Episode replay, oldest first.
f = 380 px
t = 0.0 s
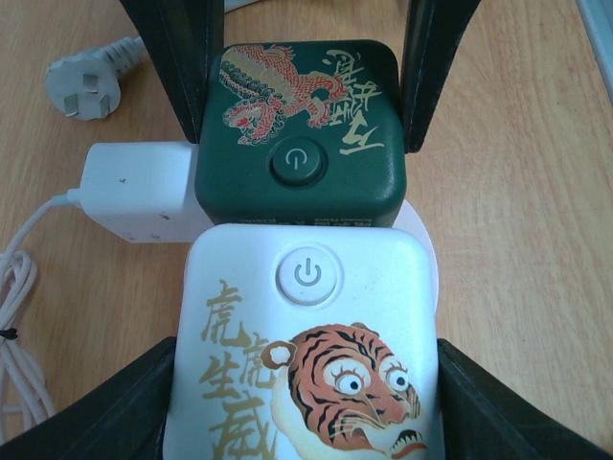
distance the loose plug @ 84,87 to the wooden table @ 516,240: 0.230 metres.
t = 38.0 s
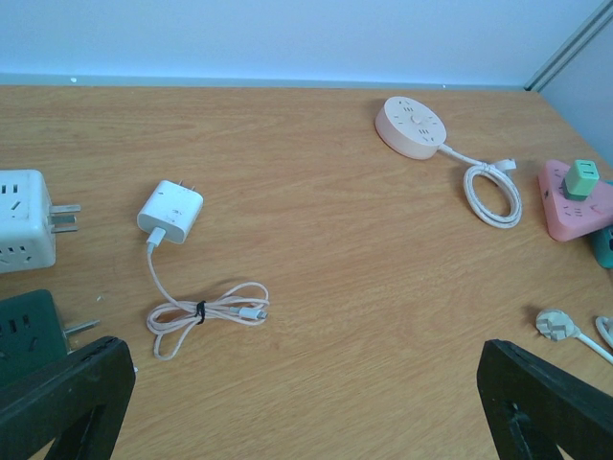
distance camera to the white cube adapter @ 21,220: 0.242 metres.
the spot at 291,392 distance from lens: 0.295 metres.
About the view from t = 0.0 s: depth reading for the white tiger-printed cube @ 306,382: 0.075 metres.
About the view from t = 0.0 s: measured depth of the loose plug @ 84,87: 0.194 metres.
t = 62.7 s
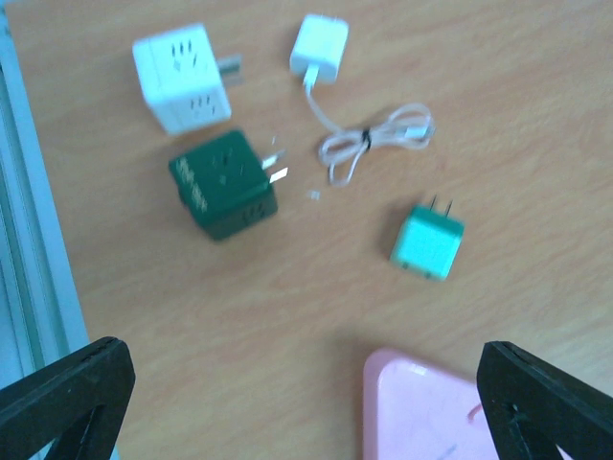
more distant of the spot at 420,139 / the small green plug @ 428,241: The spot at 420,139.
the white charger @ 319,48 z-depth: 0.314 metres.
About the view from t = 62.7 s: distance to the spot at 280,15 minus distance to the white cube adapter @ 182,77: 0.086 metres.
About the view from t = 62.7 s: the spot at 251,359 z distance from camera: 0.272 metres.
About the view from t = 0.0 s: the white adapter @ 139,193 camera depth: 0.116 metres.
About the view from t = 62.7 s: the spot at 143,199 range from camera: 0.307 metres.
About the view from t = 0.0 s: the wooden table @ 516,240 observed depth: 0.176 metres.
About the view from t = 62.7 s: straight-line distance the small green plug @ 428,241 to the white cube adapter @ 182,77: 0.215 metres.
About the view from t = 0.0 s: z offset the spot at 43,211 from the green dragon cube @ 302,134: 0.087 metres.
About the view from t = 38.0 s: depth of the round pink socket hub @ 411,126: 0.518 metres.
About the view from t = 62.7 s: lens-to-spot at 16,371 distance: 0.271 metres.
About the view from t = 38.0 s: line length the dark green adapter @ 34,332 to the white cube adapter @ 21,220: 0.078 metres.
